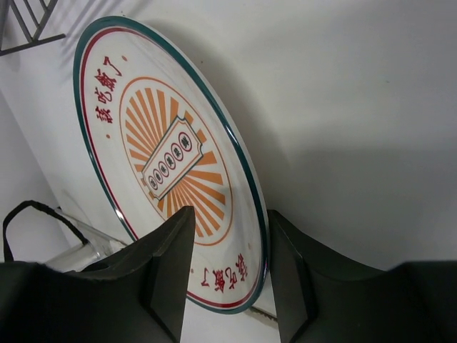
Say whether the plate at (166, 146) is less than 3.6 centimetres from the pincer tips. No
